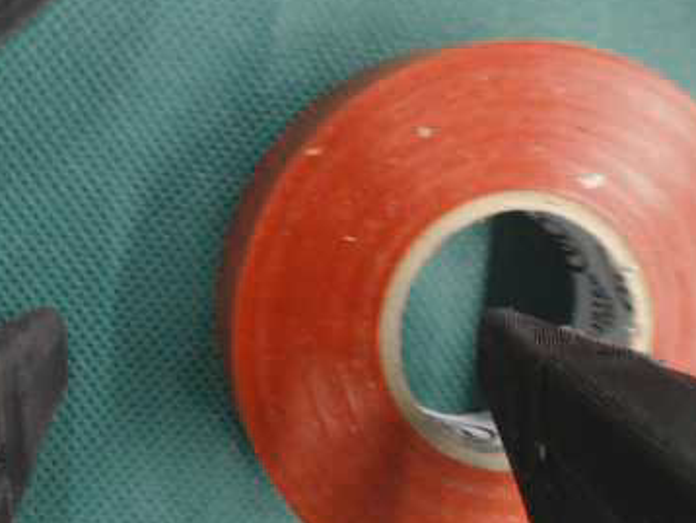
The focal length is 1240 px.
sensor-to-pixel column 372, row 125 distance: 154 millimeters.
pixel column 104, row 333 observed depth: 166 millimeters.
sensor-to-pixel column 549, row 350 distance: 141 millimeters.
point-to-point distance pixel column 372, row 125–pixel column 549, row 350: 36 millimeters.
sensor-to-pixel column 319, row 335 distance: 155 millimeters.
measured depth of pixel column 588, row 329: 176 millimeters.
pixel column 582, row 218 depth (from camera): 161 millimeters.
